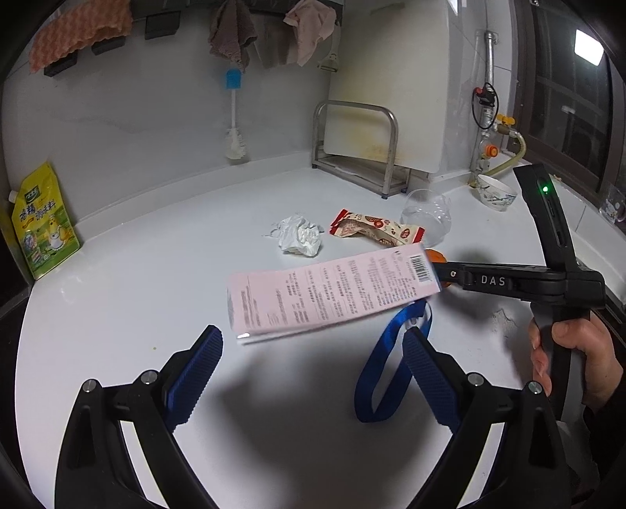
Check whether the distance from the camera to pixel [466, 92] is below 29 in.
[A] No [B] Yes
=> [B] Yes
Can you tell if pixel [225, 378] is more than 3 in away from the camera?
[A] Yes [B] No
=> [A] Yes
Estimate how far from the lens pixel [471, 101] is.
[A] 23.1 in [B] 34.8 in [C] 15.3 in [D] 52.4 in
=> [C] 15.3 in
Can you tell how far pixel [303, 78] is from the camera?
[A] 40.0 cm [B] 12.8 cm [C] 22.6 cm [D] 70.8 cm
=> [A] 40.0 cm
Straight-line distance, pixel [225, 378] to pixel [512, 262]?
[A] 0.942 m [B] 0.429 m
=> [B] 0.429 m
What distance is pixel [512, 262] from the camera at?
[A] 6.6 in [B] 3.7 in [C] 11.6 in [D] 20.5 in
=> [C] 11.6 in
